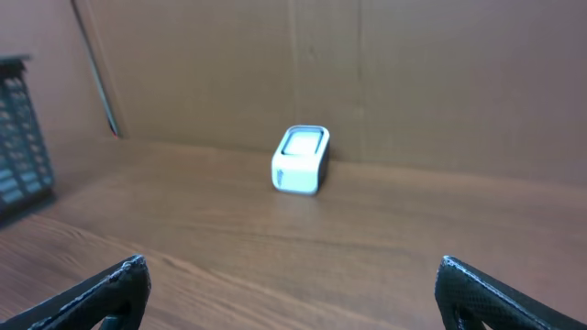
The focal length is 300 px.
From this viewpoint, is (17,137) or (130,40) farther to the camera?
(130,40)

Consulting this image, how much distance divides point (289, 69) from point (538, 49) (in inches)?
16.98

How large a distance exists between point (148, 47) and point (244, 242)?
2.144ft

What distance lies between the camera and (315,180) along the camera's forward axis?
52.7cm

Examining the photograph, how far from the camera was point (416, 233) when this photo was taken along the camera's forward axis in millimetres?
421

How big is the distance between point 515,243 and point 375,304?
0.713ft

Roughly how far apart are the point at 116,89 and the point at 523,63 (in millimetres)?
1031

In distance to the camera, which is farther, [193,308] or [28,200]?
[28,200]

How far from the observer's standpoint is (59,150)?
0.926m

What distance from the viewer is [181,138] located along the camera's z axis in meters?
0.882

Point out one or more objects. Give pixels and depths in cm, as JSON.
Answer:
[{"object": "brown cardboard wall", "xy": [385, 72], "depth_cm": 56.2}, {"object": "scanner", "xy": [301, 159], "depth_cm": 53.7}]

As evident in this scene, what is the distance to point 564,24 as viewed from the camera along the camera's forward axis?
0.431 m

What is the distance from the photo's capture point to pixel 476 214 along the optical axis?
1.465 ft

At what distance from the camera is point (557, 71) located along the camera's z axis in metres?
0.453

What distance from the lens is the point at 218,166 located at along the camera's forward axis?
70.2cm

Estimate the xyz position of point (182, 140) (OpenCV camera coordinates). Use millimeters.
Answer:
(-323, -68, 884)

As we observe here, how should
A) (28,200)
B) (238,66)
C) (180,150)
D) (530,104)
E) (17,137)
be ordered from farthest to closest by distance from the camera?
(180,150) > (238,66) > (28,200) > (17,137) > (530,104)

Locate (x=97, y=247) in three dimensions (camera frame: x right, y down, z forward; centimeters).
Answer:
(-29.7, 13.0, 45.4)
